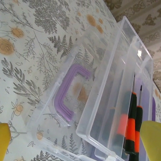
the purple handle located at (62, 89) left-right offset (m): 0.023 to the left
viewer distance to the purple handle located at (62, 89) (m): 0.273
